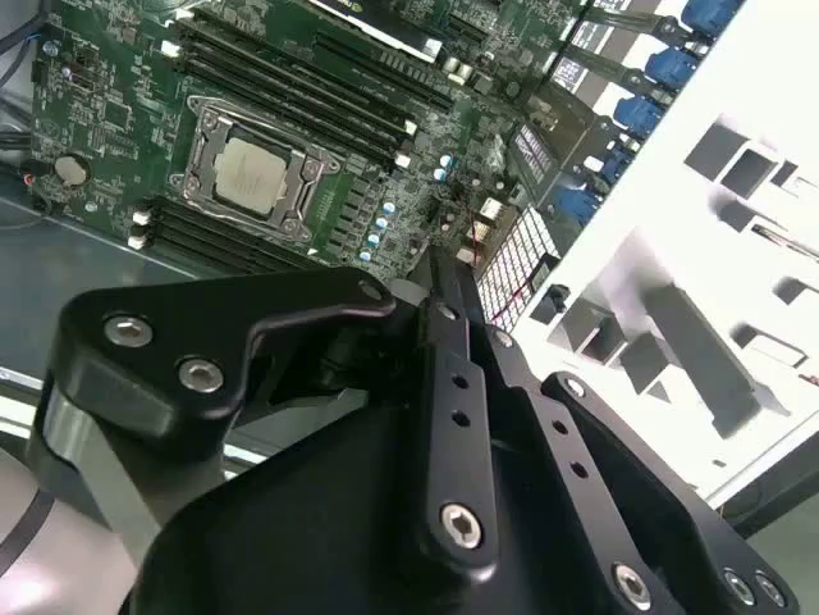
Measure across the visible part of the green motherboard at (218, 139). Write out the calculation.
True span ≈ 31.3 cm
Edge pixels: (33, 139), (508, 139)
Span in the image = 508 - 33 = 475 px
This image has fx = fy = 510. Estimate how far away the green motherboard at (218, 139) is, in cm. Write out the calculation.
Depth = focal length * true span / span in the image = 510 * 31.3 / 475 = 33.6 cm
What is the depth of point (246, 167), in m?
0.331
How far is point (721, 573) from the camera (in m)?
0.079
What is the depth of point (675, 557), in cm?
8.8
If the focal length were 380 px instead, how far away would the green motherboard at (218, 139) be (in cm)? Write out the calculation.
Depth = focal length * true span / span in the image = 380 * 31.3 / 475 = 25.0 cm
